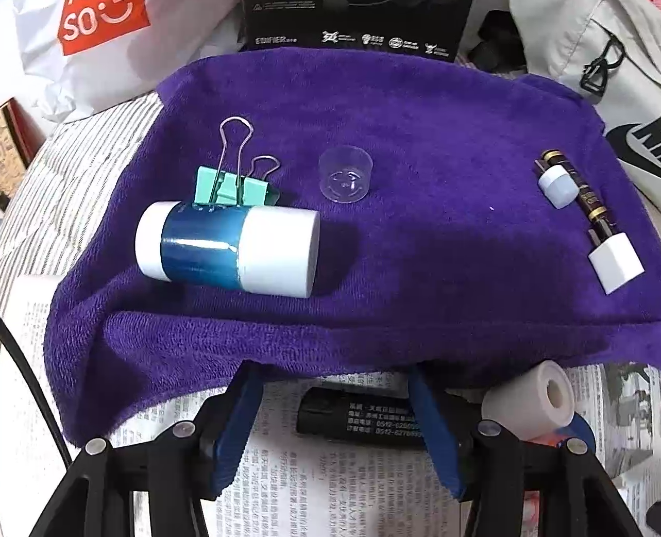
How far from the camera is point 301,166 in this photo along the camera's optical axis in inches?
6.84

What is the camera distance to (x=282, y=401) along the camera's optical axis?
0.400ft

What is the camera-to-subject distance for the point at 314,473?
108 mm

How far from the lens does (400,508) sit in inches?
3.94

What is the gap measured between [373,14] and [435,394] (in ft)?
0.999

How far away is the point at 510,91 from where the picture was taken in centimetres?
19.4

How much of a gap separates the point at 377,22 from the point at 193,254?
271 mm

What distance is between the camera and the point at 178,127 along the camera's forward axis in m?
0.161

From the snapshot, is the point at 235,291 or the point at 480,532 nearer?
the point at 480,532

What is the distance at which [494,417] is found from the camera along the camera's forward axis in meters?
0.104

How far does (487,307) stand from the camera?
0.138m

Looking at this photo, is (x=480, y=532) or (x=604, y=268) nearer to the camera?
(x=480, y=532)

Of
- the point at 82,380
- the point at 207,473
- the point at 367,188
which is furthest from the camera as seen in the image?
the point at 367,188

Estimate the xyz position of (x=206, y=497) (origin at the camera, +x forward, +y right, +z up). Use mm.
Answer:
(58, -31, -56)

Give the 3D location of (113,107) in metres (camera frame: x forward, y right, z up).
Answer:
(0.228, -0.214, 0.162)

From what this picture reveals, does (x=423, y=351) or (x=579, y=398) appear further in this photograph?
(x=579, y=398)

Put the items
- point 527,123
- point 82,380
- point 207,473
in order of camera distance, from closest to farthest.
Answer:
point 207,473 < point 82,380 < point 527,123

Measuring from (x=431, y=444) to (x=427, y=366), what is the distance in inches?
1.11

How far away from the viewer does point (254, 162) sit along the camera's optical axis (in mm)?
175

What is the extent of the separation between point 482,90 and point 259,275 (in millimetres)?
218

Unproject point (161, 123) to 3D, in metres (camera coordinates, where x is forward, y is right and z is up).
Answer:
(0.153, -0.099, 0.086)

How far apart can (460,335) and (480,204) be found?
0.329 ft
